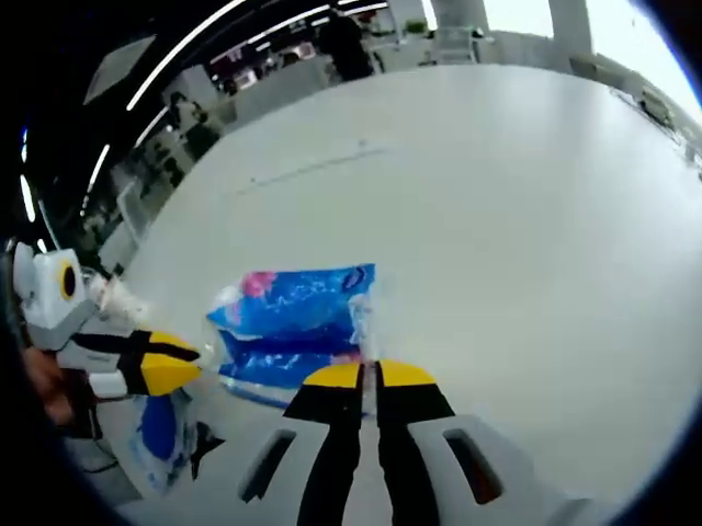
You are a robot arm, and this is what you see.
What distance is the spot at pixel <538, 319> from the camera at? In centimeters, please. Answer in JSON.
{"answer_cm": 11.6}
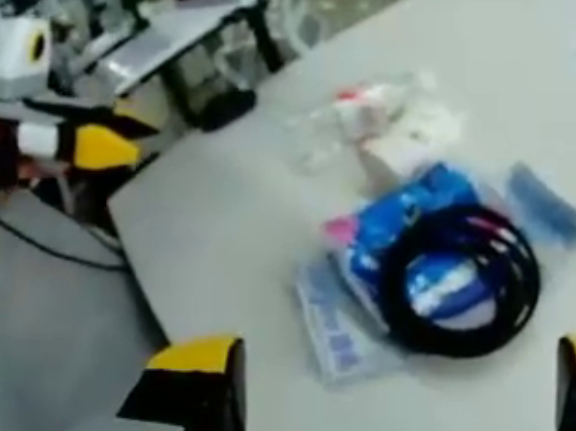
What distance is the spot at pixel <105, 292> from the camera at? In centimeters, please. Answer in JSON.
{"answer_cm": 39.0}
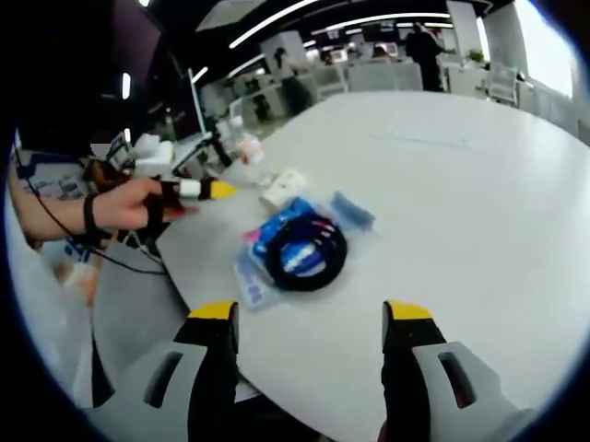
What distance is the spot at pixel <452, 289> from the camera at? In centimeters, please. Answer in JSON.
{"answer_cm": 16.5}
